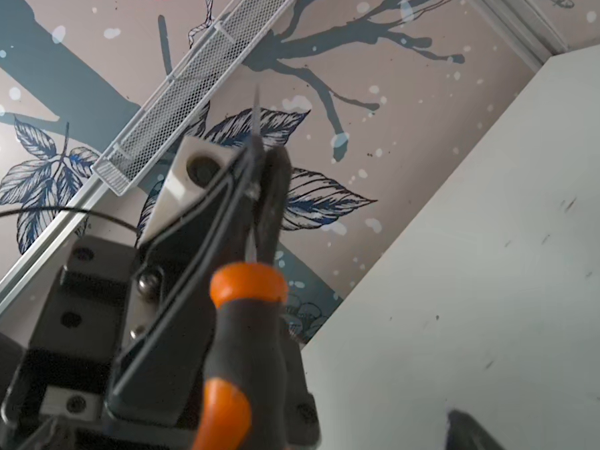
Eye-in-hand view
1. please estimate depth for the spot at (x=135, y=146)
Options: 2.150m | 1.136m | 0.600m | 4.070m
0.600m
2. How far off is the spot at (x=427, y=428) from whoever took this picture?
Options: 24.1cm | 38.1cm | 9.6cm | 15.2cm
38.1cm
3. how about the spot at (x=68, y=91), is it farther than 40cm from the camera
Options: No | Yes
Yes
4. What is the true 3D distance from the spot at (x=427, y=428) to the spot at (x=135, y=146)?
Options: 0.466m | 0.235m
0.466m
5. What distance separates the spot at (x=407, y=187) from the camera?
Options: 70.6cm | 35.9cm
70.6cm
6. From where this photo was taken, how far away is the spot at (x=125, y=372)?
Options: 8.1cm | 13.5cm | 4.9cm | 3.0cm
13.5cm
